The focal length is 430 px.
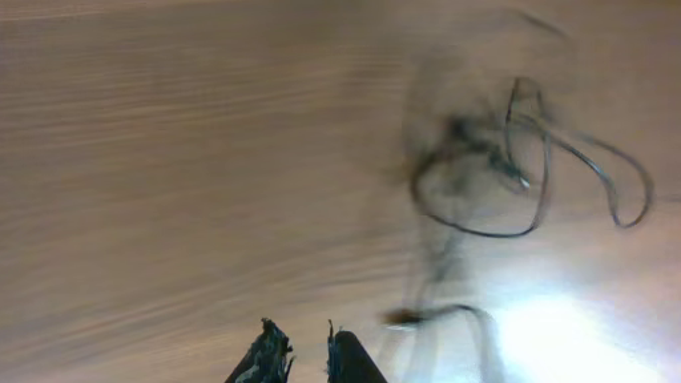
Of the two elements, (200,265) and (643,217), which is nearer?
(200,265)

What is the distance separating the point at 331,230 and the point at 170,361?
0.174 m

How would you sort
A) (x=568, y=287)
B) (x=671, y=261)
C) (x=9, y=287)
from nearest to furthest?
(x=9, y=287), (x=568, y=287), (x=671, y=261)

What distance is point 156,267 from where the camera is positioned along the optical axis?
13.64 inches

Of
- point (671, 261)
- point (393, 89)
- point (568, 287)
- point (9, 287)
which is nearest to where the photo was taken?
point (9, 287)

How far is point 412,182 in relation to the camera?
1.343ft

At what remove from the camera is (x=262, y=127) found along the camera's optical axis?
37.5 cm

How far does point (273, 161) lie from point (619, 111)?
374 mm

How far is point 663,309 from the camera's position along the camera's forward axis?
0.480 m

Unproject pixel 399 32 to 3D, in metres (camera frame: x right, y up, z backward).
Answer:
(0.055, 0.150, -0.413)

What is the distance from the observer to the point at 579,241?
45.5 centimetres

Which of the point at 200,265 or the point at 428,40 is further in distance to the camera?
the point at 428,40

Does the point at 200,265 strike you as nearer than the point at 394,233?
Yes

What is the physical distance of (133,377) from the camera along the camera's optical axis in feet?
1.110

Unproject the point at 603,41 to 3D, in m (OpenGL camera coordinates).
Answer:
(0.279, 0.159, -0.474)

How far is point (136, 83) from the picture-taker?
349 mm

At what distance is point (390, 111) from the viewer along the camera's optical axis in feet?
1.334

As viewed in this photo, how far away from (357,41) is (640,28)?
32.5 centimetres

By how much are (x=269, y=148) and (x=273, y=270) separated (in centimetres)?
10.7

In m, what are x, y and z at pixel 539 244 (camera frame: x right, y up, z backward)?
(0.199, -0.053, -0.443)

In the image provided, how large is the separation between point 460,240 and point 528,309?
4.03 inches

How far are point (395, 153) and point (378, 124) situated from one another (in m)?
0.031

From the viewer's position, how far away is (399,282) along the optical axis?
0.402m
